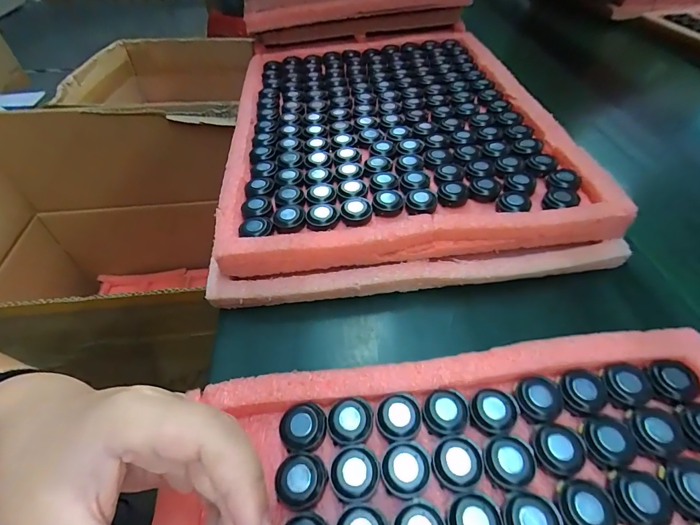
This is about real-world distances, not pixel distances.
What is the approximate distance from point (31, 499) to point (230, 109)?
2.317 ft

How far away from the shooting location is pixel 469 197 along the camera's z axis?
36.2 centimetres

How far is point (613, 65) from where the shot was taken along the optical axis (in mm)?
1021

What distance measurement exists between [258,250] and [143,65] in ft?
4.189

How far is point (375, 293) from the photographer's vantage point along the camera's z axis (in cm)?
34.0

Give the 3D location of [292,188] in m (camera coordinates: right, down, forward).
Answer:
(-0.057, -0.074, 0.372)

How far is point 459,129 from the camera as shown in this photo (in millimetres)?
436

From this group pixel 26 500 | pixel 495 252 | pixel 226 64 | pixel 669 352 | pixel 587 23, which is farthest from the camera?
pixel 226 64

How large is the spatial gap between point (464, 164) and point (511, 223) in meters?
0.101

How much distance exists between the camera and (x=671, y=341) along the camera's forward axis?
26.1 cm

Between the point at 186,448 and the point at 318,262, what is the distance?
0.671 feet

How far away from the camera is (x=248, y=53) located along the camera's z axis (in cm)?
115.5

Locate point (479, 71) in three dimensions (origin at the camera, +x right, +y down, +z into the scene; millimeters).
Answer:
(183, -270, 532)

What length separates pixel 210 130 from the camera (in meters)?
0.733

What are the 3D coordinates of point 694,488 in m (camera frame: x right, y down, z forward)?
(0.191, 0.125, 0.208)

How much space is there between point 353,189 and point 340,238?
0.072m

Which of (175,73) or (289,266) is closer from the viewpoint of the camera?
(289,266)

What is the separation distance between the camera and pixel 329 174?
1.279 feet

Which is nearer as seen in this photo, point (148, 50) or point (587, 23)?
point (587, 23)

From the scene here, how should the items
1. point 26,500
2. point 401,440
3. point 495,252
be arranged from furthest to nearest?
point 495,252 > point 401,440 > point 26,500

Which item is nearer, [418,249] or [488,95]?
[418,249]

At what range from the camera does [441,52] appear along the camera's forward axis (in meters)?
0.593

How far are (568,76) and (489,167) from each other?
922 mm
